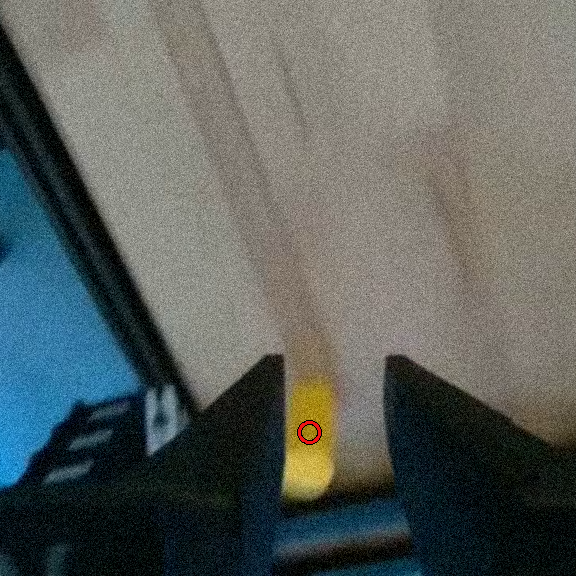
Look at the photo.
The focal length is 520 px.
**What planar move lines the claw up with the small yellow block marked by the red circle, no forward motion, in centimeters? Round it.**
Jog 0 cm left and 11 cm down.

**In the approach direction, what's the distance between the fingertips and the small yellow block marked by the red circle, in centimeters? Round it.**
The small yellow block marked by the red circle: 14 cm.

